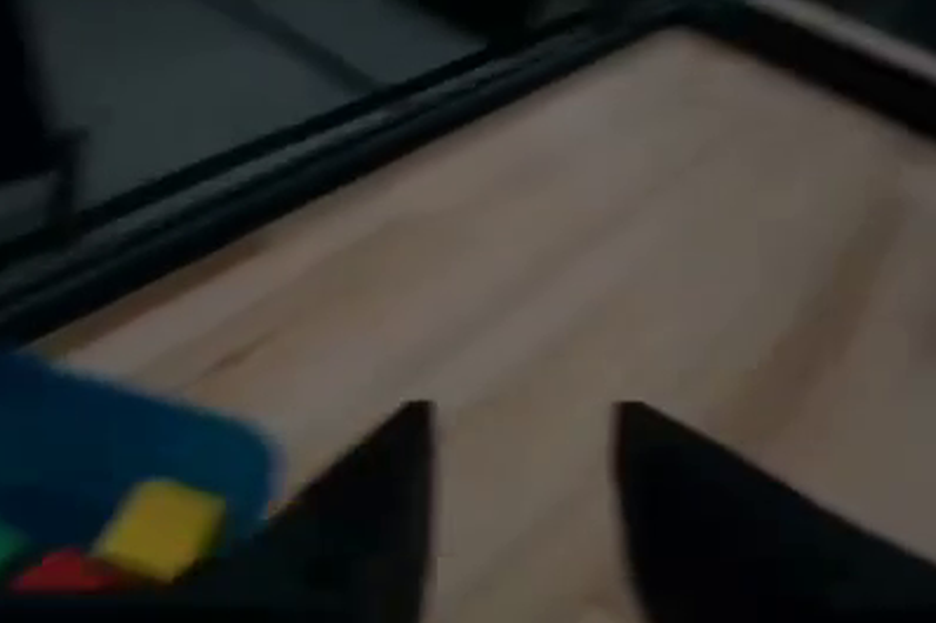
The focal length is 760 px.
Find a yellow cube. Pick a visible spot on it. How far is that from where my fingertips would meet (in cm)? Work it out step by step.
Where the fingertips would meet: pixel (531, 443), depth ≈ 11.0 cm
Yellow cube: pixel (161, 530), depth ≈ 22.9 cm
Ahead = object depth − fingertip depth = 22.9 − 11.0 = 11.9 cm
Right of the fingertips ≈ -10.1 cm
Down from the fingertips ≈ 4.7 cm
Distance = √(ahead² + right² + down²) = √(11.9² + (-10.1)² + 4.7²) = 16.3 cm
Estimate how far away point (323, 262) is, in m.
0.405
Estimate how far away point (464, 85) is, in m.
0.532
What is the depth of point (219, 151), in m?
1.877
